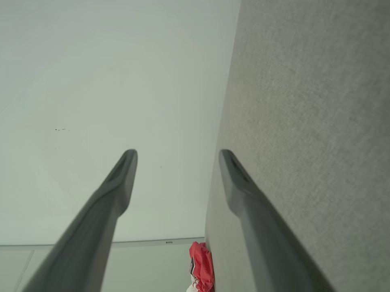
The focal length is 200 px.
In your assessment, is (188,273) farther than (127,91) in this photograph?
Yes

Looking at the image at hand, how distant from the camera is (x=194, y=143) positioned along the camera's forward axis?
0.76 meters

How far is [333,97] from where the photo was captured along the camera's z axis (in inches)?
5.89

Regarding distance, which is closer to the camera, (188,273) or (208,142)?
(208,142)

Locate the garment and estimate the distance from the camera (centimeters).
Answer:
[201,263], 56.0 centimeters

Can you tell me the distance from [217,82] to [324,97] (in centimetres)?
49.5

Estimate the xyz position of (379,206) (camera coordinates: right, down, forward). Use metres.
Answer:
(0.111, 0.037, 0.125)

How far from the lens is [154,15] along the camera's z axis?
1.597ft

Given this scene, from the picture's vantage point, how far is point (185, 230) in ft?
3.79

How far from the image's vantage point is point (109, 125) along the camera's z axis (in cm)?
66.8

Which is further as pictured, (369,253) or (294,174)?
(294,174)

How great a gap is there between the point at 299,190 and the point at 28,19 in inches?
26.90

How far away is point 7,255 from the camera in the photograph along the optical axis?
92.2cm

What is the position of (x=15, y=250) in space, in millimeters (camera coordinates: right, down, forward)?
(-958, 566, 948)

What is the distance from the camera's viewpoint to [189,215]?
1062mm

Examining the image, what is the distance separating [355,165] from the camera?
5.38 inches

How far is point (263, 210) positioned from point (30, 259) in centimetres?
133.8

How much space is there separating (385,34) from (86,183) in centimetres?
94.3
